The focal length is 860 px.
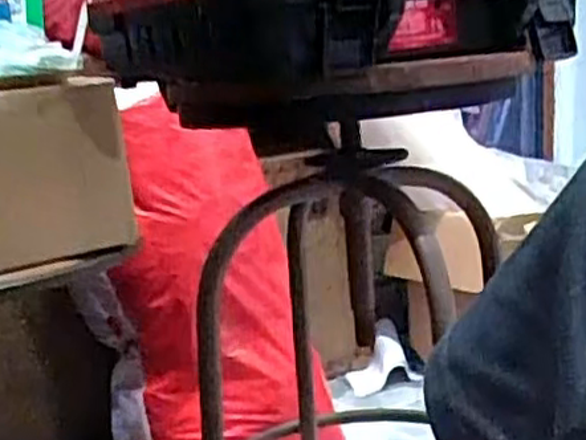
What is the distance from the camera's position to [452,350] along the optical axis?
0.373 metres

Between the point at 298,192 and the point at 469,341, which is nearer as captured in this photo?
the point at 469,341

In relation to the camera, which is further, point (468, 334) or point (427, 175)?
point (427, 175)

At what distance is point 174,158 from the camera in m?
1.344

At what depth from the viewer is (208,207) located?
1.378 meters

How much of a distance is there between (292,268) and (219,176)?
248 mm

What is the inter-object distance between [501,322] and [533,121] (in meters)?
1.853

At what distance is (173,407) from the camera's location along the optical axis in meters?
1.374

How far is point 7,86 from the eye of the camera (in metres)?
0.950

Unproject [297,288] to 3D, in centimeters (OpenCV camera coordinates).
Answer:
(0.9, 12.8, 160.5)

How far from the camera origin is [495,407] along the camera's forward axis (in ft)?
1.133

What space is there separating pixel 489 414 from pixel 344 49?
0.368 m

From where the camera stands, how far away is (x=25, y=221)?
107.7cm

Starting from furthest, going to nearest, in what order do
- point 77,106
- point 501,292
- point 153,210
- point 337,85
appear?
point 153,210 > point 77,106 > point 337,85 > point 501,292

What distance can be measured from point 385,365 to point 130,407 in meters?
0.698

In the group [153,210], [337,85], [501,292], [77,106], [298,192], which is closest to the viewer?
[501,292]

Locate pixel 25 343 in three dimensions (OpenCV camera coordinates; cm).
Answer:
(-46.4, 21.7, 150.9)

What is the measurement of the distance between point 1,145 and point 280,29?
1.572 ft

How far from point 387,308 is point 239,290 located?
638mm

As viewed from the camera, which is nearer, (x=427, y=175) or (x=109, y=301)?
(x=427, y=175)

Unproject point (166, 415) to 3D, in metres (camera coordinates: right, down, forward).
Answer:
(-0.204, 0.315, 1.374)

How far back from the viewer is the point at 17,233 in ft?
3.574

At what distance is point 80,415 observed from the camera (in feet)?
5.221
